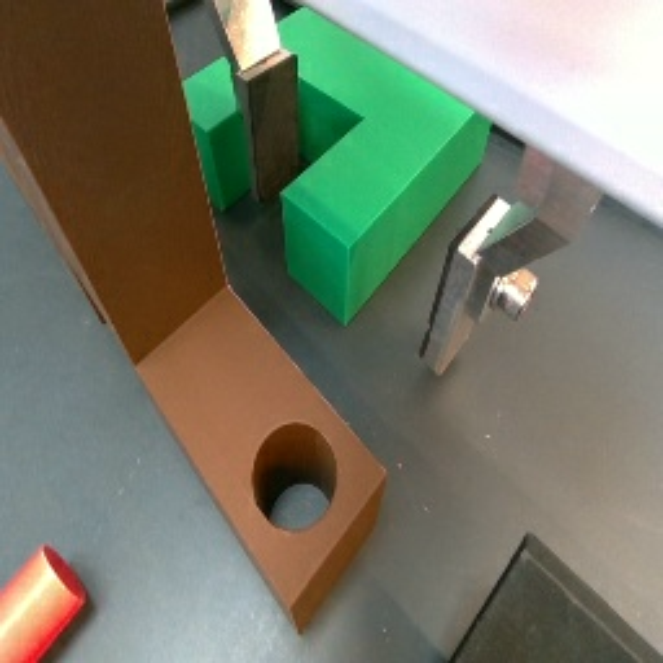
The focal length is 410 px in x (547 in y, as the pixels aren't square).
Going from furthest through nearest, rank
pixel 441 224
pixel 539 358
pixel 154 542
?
pixel 441 224, pixel 539 358, pixel 154 542

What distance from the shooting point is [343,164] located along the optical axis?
0.469 feet

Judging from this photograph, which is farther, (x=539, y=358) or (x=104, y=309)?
(x=539, y=358)

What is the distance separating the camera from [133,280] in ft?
0.304

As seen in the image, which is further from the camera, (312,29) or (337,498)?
(312,29)

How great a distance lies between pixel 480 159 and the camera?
0.625 feet

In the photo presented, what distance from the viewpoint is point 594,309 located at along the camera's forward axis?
152 millimetres

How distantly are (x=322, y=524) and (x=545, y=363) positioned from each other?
0.321 ft

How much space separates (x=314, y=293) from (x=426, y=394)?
0.049 meters

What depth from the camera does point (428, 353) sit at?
0.134 m

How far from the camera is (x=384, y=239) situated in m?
0.142

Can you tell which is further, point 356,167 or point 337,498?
point 356,167

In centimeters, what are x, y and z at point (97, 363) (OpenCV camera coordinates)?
(-8.0, 0.8, 14.1)

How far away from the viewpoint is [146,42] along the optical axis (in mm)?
72

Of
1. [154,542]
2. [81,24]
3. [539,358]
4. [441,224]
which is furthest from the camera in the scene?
[441,224]

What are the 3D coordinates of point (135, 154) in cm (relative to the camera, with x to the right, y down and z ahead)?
(-3.7, -2.7, 8.0)

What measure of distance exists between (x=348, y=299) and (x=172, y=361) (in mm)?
61

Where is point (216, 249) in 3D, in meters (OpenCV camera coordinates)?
(-0.028, -0.017, 0.107)

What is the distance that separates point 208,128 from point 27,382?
0.093 meters

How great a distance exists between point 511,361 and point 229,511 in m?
0.104

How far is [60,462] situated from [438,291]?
124 mm

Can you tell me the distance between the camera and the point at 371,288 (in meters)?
0.153

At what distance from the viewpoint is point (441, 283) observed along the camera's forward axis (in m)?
0.121
